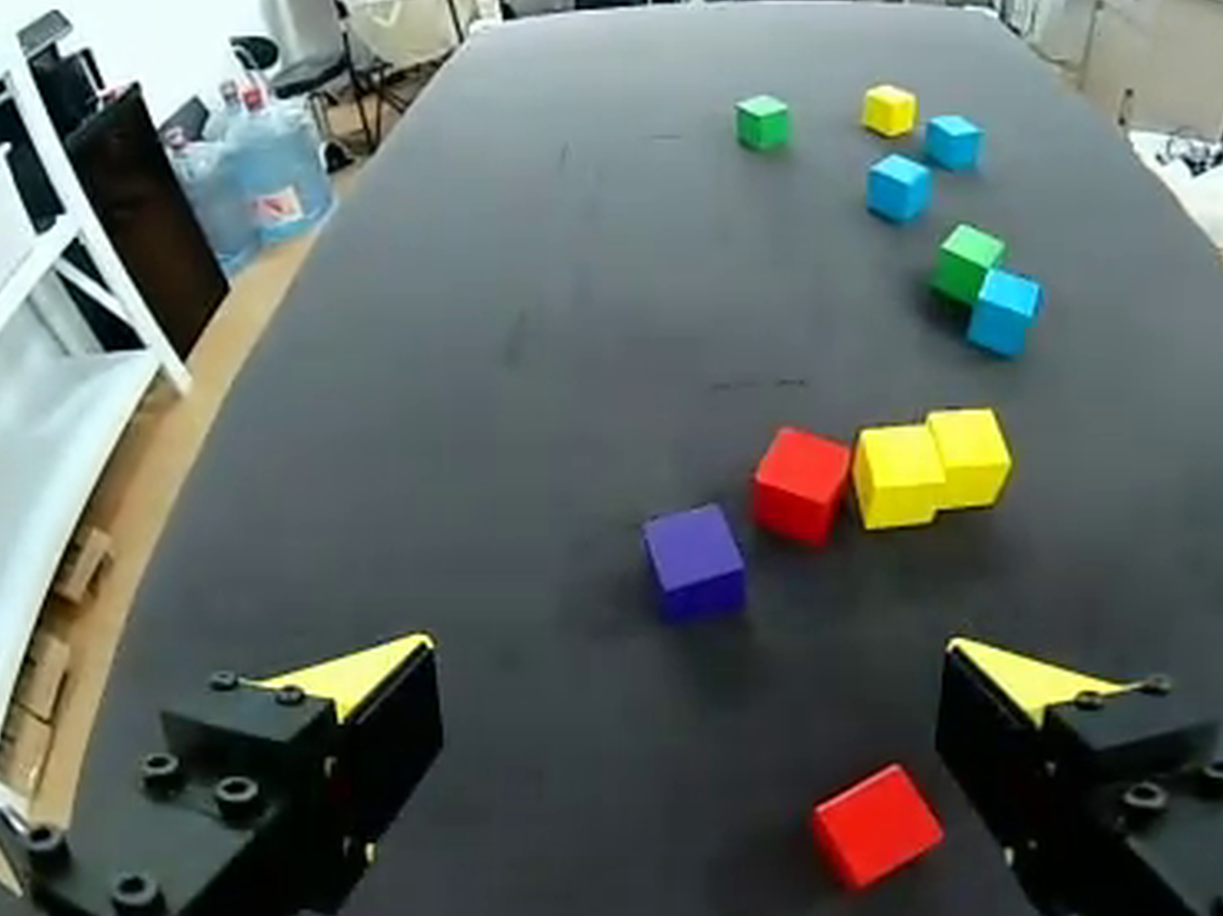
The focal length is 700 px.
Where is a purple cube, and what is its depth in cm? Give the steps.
Position in the image: (695, 560)
Opposite edges: (684, 514), (709, 614)
Apparent span = √((709 − 684)² + (614 − 514)²) = 103 px
Actual span ≈ 3.9 cm
Depth = focal length × actual span / apparent span = 700 × 3.9 / 103 = 26.5 cm
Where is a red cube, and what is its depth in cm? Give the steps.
Position in the image: (798, 487)
Opposite edges: (782, 535), (814, 438)
Apparent span = √((814 − 782)² + (535 − 438)²) = 102 px
Actual span ≈ 4.1 cm
Depth = focal length × actual span / apparent span = 700 × 4.1 / 102 = 28.1 cm
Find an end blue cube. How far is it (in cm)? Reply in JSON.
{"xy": [953, 140], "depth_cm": 46.1}
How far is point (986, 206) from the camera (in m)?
0.45
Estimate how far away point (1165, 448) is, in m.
0.29
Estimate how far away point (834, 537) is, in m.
0.28
